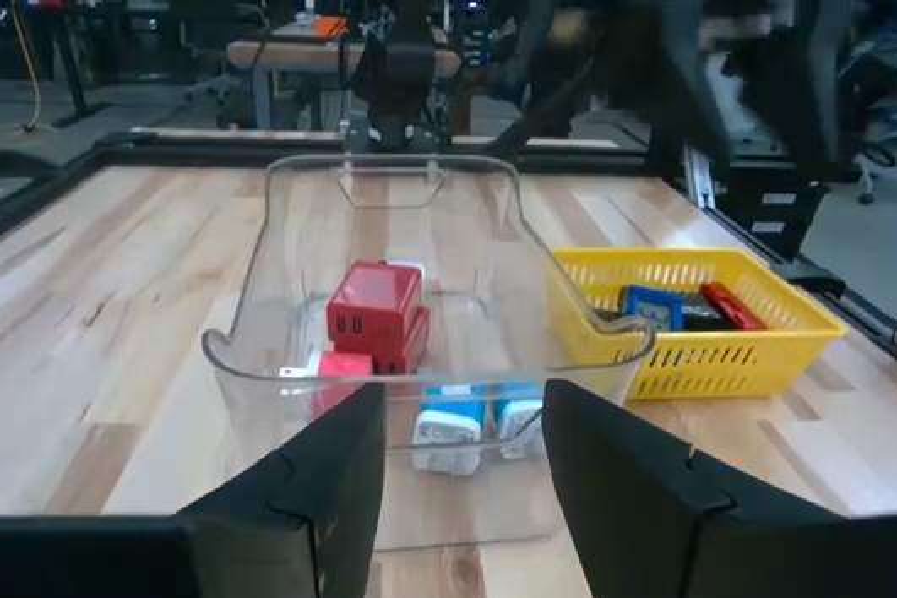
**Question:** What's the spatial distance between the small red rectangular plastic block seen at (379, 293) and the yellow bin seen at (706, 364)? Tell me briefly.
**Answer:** roughly 20.0 cm

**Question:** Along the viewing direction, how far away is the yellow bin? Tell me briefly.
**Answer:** It's 32.3 cm away.

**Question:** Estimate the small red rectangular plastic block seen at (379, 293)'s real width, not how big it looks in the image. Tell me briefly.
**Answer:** 5.1 cm

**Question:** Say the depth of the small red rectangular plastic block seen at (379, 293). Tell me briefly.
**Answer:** The depth is 33.7 cm.

